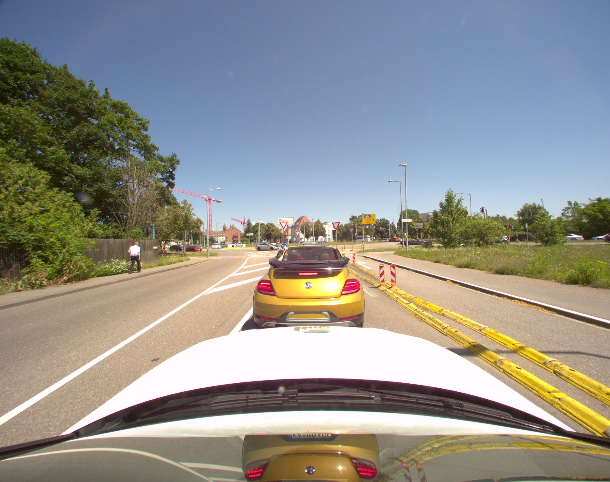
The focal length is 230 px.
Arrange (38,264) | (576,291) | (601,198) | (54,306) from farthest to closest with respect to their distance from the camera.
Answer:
1. (601,198)
2. (38,264)
3. (54,306)
4. (576,291)

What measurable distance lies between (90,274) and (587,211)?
6924 cm

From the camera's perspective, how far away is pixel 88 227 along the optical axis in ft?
42.1

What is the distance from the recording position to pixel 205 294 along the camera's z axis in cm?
692

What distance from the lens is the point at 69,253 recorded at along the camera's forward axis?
34.1ft

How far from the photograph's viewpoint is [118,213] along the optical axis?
17.1 meters

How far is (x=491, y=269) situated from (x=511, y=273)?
97cm

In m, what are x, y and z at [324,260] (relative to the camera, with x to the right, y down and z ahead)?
(0.25, 0.36, 3.91)

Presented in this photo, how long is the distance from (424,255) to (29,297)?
720 inches

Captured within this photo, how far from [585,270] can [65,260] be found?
18717mm

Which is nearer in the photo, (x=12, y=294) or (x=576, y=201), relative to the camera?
(x=12, y=294)

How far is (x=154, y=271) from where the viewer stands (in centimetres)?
1351

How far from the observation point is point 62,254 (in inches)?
389

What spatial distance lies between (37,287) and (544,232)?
37691mm

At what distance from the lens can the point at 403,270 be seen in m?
11.4

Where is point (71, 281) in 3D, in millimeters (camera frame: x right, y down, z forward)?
(-10599, 1834, 10185)

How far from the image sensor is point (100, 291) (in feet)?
27.7

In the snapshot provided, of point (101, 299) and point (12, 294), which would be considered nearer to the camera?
point (101, 299)

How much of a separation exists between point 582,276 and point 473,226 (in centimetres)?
1840

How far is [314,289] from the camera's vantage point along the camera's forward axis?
10.9 feet

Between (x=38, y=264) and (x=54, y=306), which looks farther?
(x=38, y=264)

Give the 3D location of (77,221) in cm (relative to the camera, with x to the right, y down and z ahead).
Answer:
(-1323, -105, 1303)

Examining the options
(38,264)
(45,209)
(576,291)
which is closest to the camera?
(576,291)
